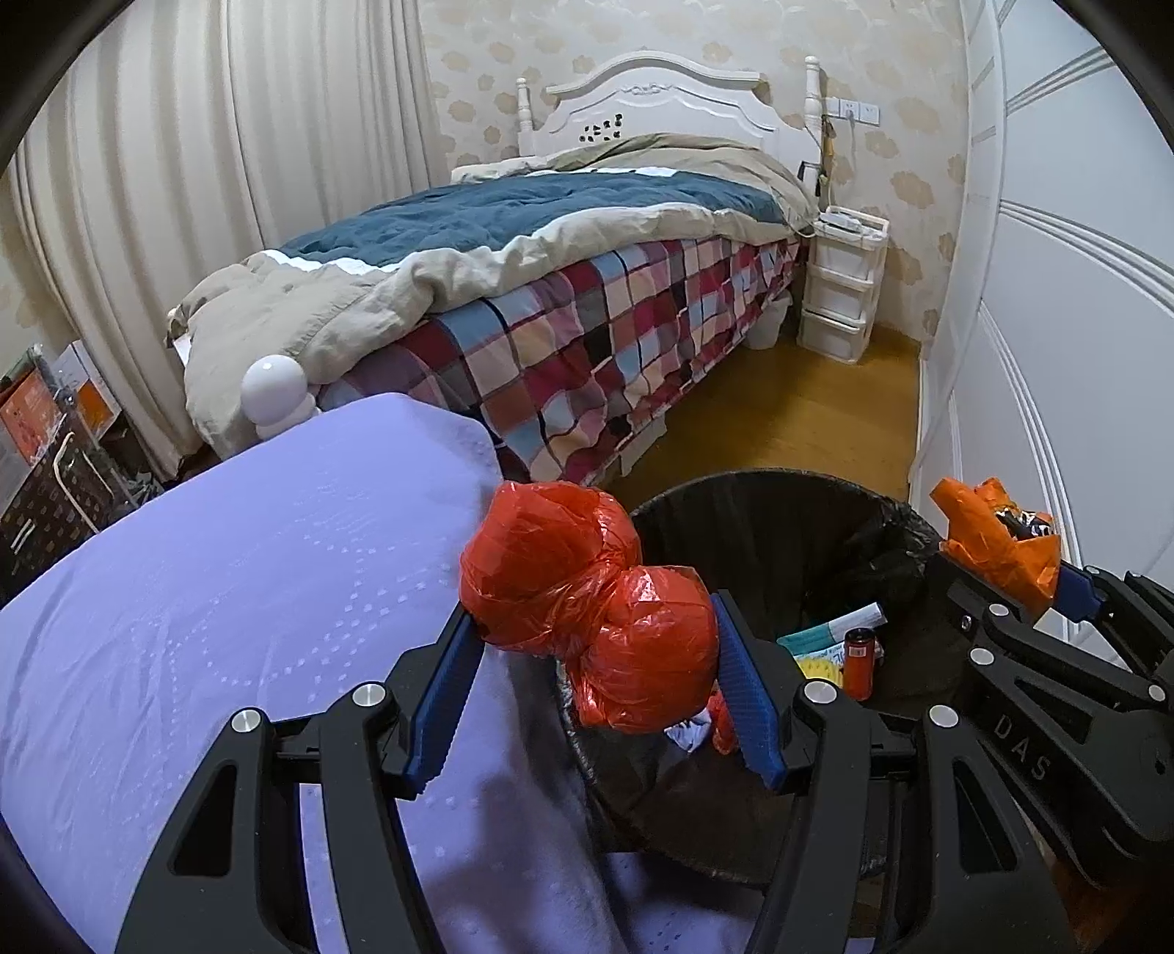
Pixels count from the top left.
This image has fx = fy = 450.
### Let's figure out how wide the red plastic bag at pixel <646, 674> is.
Roughly 3.0 centimetres.

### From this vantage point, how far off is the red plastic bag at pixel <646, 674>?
About 9.4 centimetres.

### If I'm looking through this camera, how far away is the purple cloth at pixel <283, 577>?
I'd say 17.6 centimetres.

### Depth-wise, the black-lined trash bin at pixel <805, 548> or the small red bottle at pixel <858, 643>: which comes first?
Looks like the small red bottle.

